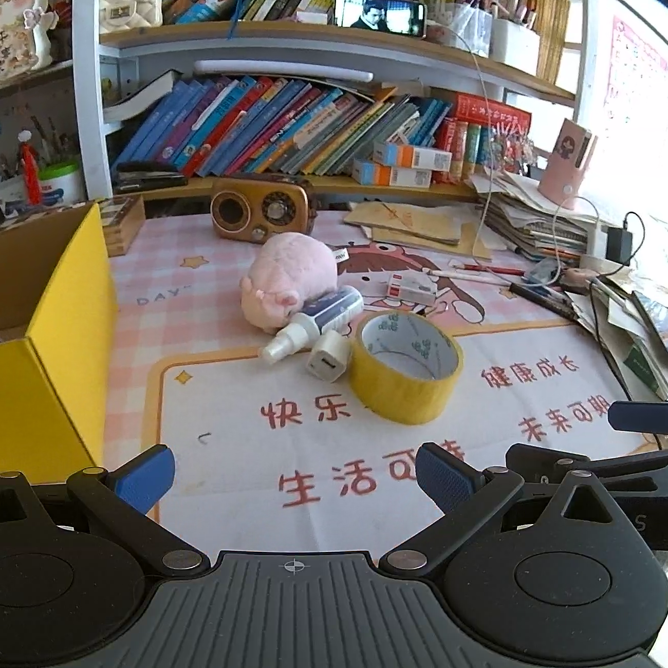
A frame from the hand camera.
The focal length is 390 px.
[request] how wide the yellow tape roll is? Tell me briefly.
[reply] Something like 81 mm.
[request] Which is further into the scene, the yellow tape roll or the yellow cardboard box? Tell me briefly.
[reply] I'd go with the yellow tape roll.
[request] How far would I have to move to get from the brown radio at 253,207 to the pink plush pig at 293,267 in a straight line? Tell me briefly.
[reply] approx 195 mm
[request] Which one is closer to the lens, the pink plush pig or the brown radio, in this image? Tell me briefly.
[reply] The pink plush pig.
